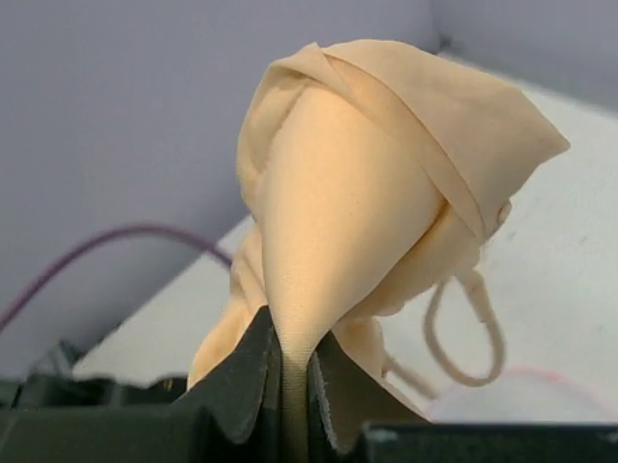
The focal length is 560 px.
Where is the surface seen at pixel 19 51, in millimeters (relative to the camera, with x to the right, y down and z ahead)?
(-298, -185, 561)

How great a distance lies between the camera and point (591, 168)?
61.9 centimetres

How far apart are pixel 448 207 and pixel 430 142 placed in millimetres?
16

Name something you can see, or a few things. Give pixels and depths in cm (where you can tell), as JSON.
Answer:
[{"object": "purple cable", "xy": [47, 279]}, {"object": "bra", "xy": [383, 159], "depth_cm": 12.2}]

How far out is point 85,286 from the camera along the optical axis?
2.411 feet

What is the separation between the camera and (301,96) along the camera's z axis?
0.128 m

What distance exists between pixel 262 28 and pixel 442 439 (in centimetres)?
72.9

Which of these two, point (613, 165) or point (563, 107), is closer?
point (613, 165)

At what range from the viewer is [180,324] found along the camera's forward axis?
0.704m

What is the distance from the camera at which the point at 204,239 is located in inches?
31.32

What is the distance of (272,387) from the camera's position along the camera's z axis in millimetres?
91

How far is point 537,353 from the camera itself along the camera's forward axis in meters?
0.514

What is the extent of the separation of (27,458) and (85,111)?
0.660m

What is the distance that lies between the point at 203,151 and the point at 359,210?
64.9 cm

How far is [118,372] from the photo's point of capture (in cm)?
69.3

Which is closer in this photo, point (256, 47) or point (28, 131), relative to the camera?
point (28, 131)

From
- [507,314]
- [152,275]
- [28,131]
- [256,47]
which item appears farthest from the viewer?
[152,275]

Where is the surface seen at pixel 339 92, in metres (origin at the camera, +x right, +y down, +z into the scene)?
(0.007, -0.031, 0.125)
